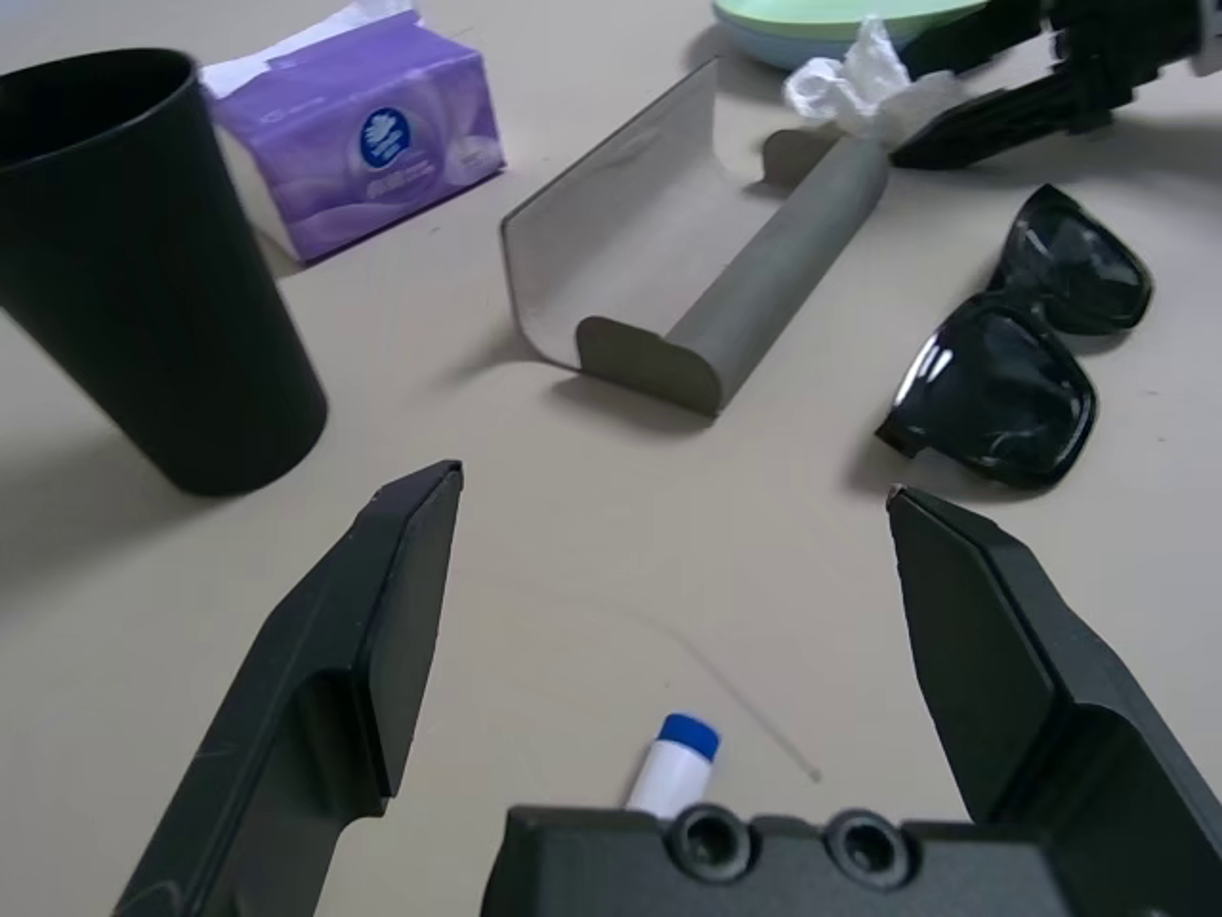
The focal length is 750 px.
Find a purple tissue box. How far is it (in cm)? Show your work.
Location: (365, 138)
Opposite edges: (323, 41), (400, 218)
Size in pixels = √((400 − 323)² + (218 − 41)²) = 193 px
Real size ≈ 8.7 cm
Distance = focal length × real size ÷ size in pixels = 750 × 8.7 ÷ 193 = 33.8 cm
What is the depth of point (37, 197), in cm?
16.8
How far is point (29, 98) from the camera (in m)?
0.21
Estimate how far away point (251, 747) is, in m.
0.07
